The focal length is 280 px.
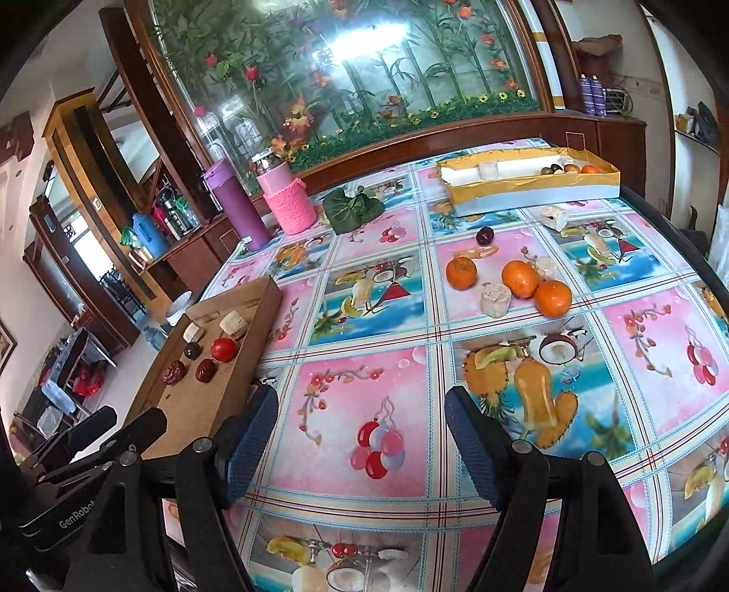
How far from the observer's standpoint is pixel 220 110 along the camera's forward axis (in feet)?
3.539

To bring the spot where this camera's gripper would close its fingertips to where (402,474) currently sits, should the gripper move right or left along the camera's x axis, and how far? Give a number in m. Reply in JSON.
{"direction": "right", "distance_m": 0.027}

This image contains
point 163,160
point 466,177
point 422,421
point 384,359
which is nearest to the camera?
point 422,421

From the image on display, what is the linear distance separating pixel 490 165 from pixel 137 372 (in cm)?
320.3

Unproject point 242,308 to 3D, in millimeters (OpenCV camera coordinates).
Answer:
(-182, -9, 405)

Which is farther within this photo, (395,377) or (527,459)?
(395,377)

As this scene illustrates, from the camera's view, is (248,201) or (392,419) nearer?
(392,419)

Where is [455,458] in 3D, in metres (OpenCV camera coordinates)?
(0.061, 0.093, 0.157)

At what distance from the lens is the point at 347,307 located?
1.028 ft

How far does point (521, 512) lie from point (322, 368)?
0.228 metres

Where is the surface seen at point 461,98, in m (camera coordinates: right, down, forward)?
(0.493, -1.054, 0.998)

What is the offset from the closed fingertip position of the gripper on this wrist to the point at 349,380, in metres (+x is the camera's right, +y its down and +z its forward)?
(-0.010, 0.021, 0.109)

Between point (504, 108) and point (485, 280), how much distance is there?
133.0 cm

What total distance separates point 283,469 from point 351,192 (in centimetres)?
56.0

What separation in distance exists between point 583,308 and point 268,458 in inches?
11.94

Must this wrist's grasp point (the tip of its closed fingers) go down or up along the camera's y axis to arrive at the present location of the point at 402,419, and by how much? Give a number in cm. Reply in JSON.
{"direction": "down", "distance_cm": 4.1}

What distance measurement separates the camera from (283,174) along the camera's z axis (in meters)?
0.478

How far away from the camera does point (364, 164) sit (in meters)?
1.214

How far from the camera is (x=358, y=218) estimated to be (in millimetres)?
463

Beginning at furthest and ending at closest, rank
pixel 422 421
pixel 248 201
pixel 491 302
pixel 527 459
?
pixel 248 201 > pixel 491 302 > pixel 422 421 > pixel 527 459

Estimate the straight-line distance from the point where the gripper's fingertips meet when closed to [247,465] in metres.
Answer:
0.067

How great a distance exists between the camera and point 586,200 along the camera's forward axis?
28.7cm

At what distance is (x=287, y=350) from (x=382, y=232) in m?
0.229

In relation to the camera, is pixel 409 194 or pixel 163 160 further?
pixel 163 160

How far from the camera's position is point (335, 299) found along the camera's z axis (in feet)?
1.094

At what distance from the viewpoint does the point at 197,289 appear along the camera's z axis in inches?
66.37

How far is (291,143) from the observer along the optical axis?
1.217 meters
